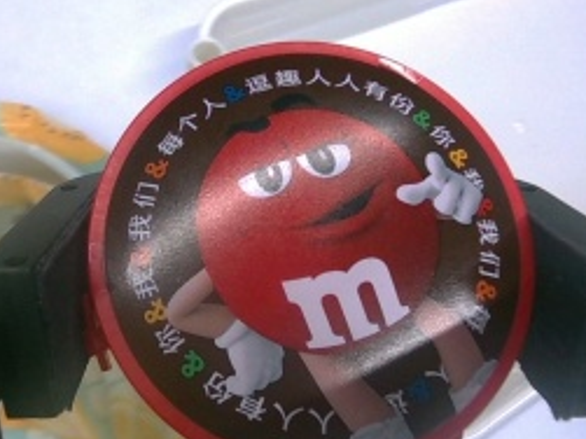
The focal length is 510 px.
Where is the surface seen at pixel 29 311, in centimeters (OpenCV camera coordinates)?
(-3.7, 1.3, 6.7)

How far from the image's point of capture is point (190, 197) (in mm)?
81

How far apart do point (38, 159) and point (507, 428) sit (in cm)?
23.5

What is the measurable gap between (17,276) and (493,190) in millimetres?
74

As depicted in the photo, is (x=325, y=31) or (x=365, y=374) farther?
(x=325, y=31)

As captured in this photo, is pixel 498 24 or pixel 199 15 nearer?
pixel 199 15

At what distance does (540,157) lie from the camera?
288 millimetres

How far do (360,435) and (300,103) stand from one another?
0.05 m

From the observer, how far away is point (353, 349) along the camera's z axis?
3.03 inches

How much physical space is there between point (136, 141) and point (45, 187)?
106 mm

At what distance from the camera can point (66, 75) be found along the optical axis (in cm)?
23.6

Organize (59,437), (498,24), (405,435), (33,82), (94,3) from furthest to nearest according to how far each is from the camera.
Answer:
(498,24) > (94,3) > (33,82) > (59,437) > (405,435)

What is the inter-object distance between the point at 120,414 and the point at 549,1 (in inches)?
13.27

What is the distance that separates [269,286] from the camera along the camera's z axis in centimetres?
7.8

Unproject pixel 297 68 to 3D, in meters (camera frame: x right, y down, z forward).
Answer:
(0.001, -0.026, 0.087)

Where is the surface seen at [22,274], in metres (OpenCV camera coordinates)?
(-0.037, 0.007, 0.066)

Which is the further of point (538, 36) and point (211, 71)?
point (538, 36)

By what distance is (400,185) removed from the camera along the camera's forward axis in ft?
0.28

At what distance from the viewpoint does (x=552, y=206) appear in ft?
0.30

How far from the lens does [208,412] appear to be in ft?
0.24

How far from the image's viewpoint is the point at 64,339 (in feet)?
0.24

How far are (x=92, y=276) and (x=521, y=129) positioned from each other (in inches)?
10.77

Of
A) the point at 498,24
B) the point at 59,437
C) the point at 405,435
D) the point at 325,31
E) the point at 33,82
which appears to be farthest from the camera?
the point at 498,24
